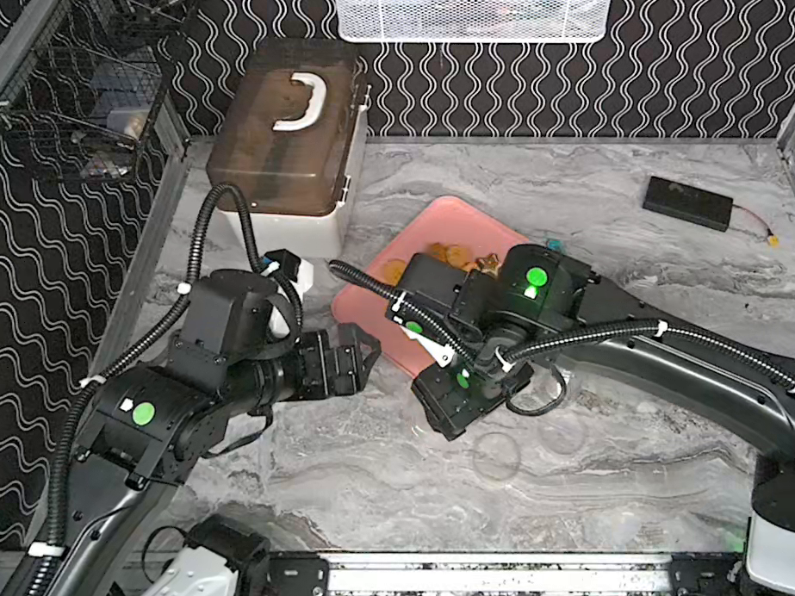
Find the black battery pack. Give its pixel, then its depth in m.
(670, 198), 1.120 m
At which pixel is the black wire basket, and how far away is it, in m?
(80, 80), 0.956 m
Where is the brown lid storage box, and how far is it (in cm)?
(291, 130), 96.3 cm
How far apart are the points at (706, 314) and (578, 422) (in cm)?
27.1
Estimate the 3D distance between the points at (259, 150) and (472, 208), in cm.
37.1
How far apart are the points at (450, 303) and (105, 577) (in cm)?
30.3
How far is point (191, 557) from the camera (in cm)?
63.8
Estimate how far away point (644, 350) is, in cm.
45.1
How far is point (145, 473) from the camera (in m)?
0.439
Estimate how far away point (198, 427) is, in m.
0.469
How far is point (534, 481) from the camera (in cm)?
84.6
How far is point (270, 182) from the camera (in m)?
1.012
